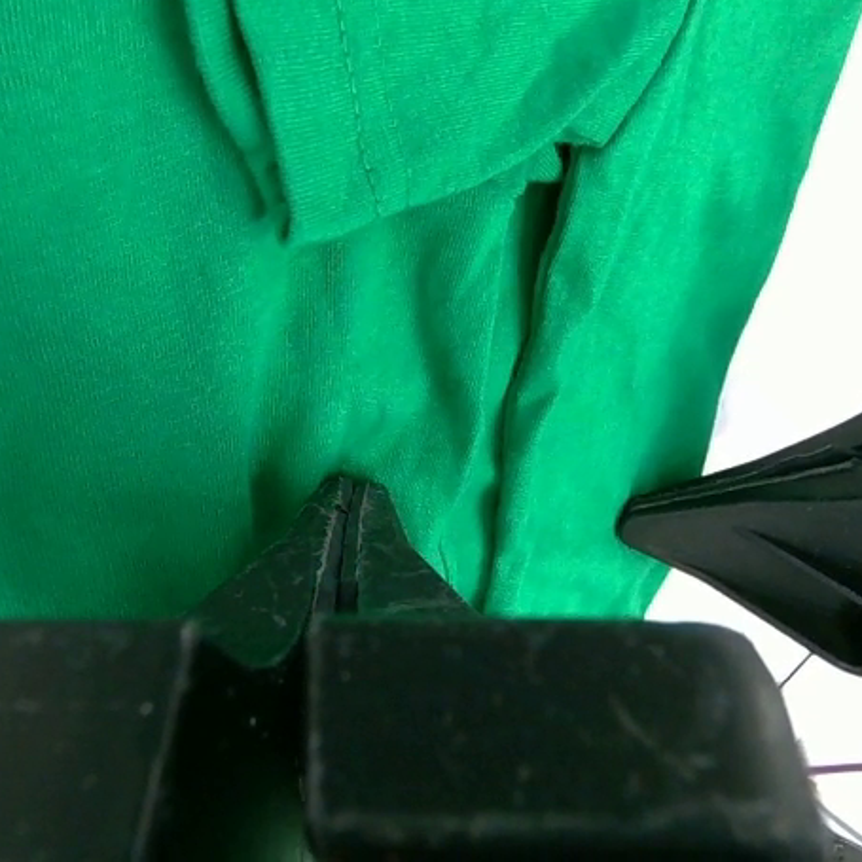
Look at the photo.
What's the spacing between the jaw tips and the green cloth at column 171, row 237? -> about 66 millimetres
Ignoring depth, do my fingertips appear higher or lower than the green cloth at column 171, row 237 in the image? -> lower
